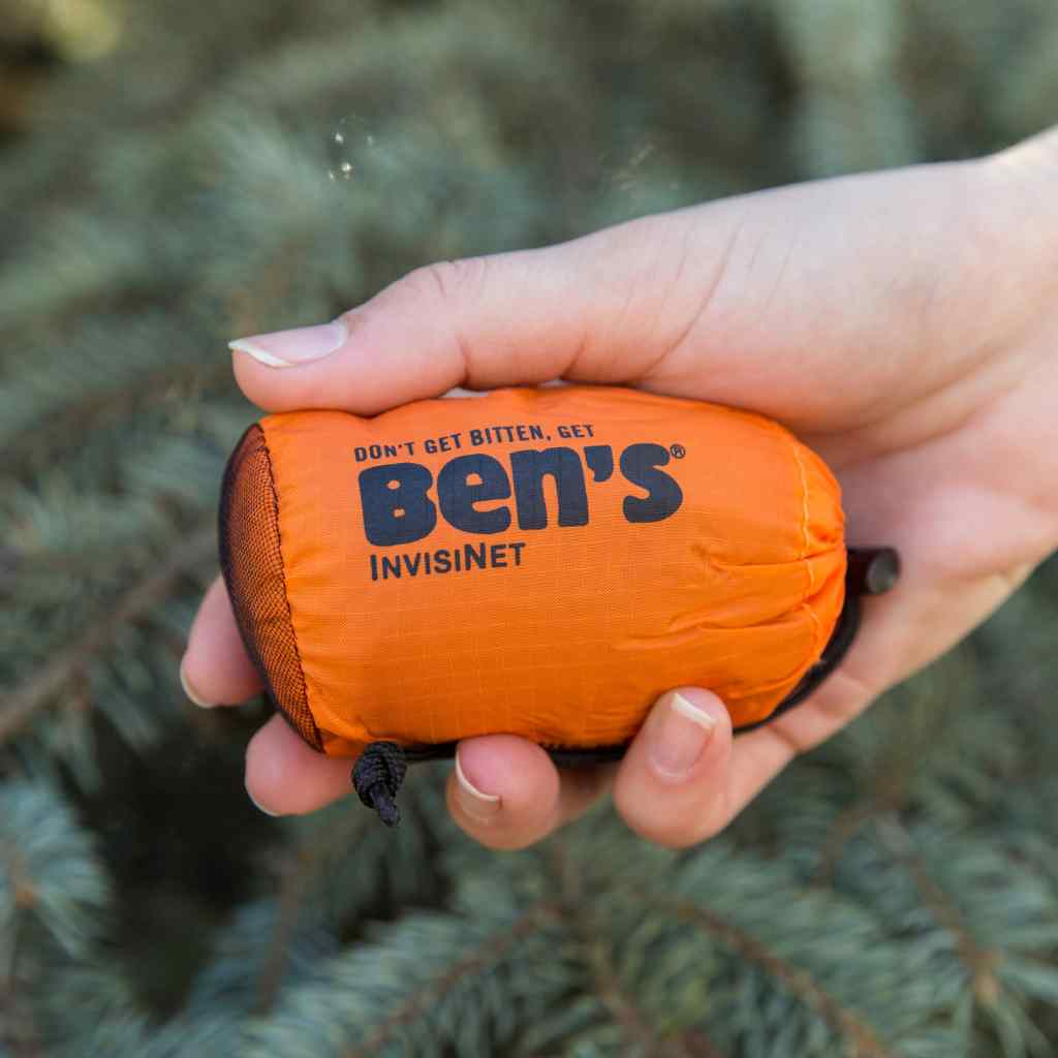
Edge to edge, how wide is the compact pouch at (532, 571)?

0.059 m

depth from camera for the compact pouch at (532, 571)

0.282 m

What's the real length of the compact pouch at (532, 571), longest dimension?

0.112 m

